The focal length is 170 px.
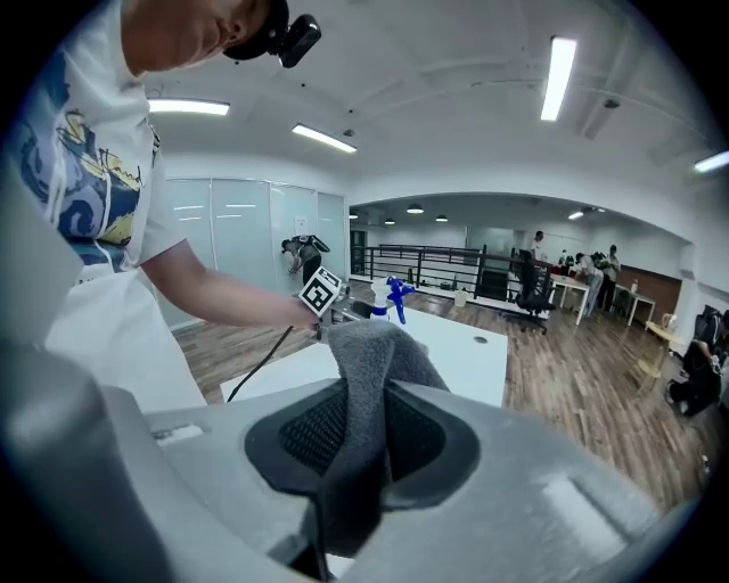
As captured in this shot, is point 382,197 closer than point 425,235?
Yes

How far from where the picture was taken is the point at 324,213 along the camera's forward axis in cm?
372.4

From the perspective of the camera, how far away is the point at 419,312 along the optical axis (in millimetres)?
908

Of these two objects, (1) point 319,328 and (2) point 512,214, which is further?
(2) point 512,214

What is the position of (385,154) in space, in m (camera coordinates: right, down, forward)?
(0.399, -3.068, 3.193)

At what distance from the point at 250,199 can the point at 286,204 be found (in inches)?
28.29

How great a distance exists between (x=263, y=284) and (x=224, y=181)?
1.92 m

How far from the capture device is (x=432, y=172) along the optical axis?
2.81m

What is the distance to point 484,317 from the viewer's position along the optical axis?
244.2 centimetres

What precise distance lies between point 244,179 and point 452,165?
370.2 cm

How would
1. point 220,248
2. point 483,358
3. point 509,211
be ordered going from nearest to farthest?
point 483,358 < point 220,248 < point 509,211

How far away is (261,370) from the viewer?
455mm

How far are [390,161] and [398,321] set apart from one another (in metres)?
3.86

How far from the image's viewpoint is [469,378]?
0.44 metres

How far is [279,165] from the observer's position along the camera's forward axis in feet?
8.76

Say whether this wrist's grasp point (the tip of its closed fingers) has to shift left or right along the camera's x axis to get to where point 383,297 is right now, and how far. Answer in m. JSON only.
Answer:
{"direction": "right", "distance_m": 0.041}

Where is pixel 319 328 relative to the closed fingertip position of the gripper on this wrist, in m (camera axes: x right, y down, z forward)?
(-0.096, 0.023, 0.252)

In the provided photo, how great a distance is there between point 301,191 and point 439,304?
11.617ft

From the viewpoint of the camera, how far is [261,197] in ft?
8.48

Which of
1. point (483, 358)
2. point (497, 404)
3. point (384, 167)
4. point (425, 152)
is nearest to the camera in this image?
point (497, 404)

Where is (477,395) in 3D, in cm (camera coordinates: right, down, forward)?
(29.7, 27.6, 37.8)

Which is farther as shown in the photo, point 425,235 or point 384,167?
point 425,235

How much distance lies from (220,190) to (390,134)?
3438mm

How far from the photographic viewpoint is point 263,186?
8.407 ft

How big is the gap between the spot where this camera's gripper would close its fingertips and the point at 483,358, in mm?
609

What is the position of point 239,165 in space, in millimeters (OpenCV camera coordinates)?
(-2168, -2172, 2131)

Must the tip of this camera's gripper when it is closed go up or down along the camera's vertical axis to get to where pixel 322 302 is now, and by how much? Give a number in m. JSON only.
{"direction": "up", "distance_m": 0.035}
